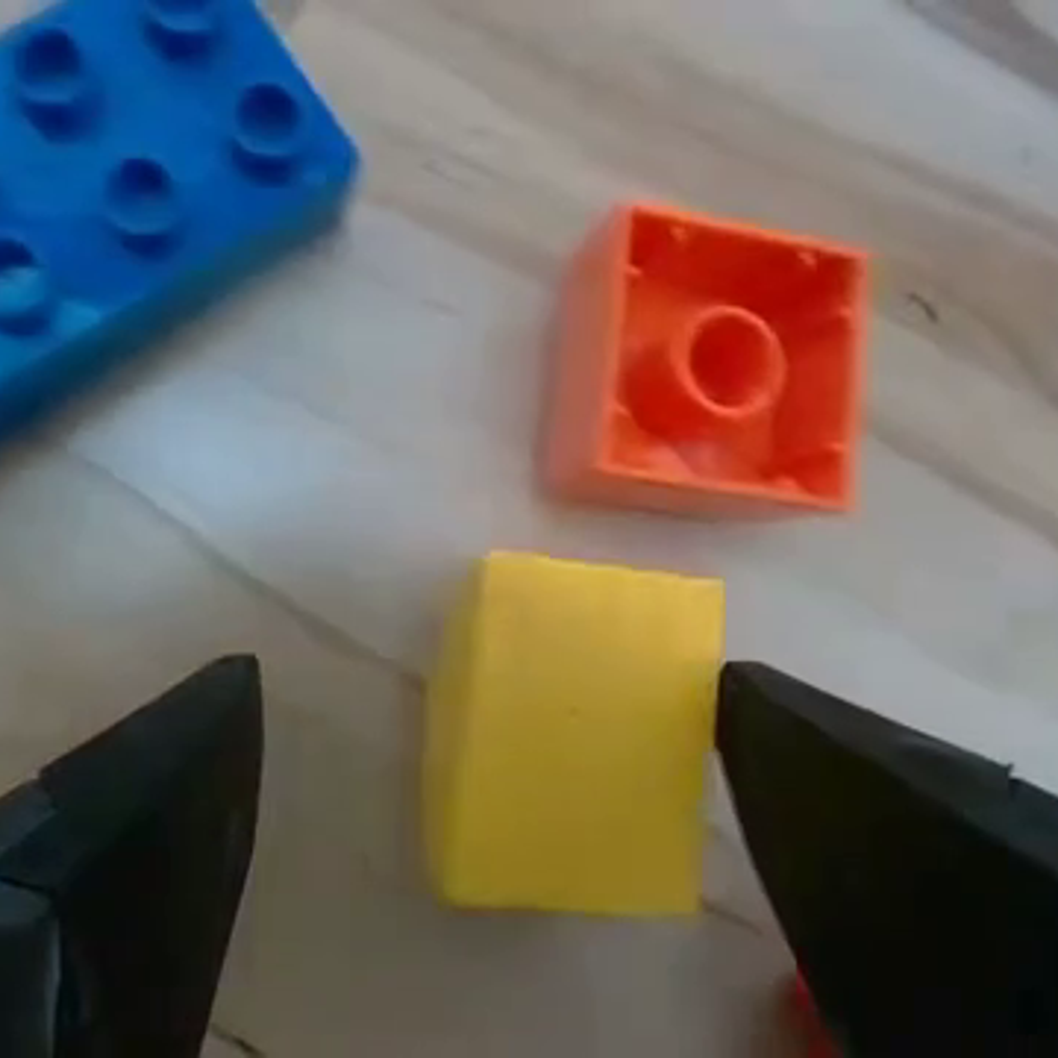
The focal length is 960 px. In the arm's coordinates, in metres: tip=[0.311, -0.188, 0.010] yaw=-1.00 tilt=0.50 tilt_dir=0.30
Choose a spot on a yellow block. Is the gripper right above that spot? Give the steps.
Yellow block: pixel (574, 730)
Going straight down, the gripper lands at: (510, 696)
Offset right in the picture ≈ 0.007 m
Offset up in the picture ≈ -0.004 m
Picture right, in the arm's axes = (cos(yaw), sin(yaw)) = (cos(-1.00), sin(-1.00)) = (0.540, -0.841)
Picture up, in the arm's axes = (-sin(yaw), cos(yaw)) = (0.841, 0.540)
Move = offset right × picture right + offset up × picture up = 0.007 × (0.540, -0.841) + (-0.004) × (0.841, 0.540) = (0.000, -0.008) m
Target = tip + move = (0.311, -0.188) + (0.000, -0.008) = (0.311, -0.196) m
Distance to move = √(0.000² + (-0.008)²) = 0.008 m
Lined up (within 0.02 m)? 0.008 < 0.02, so yes
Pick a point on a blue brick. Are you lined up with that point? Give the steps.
Blue brick: pixel (16, 218)
Going straight down, the gripper lands at: (510, 696)
Offset right in the picture ≈ -0.055 m
Offset up in the picture ≈ 0.050 m
Picture right, in the arm's axes = (cos(yaw), sin(yaw)) = (cos(-1.00), sin(-1.00)) = (0.540, -0.841)
Picture up, in the arm's axes = (-sin(yaw), cos(yaw)) = (0.841, 0.540)
Move = offset right × picture right + offset up × picture up = -0.055 × (0.540, -0.841) + 0.050 × (0.841, 0.540) = (0.012, 0.073) m
Target = tip + move = (0.311, -0.188) + (0.012, 0.073) = (0.323, -0.115) m
Distance to move = √(0.012² + 0.073²) = 0.074 m
Lined up (within 0.02 m)? 0.074 ≥ 0.02, so no
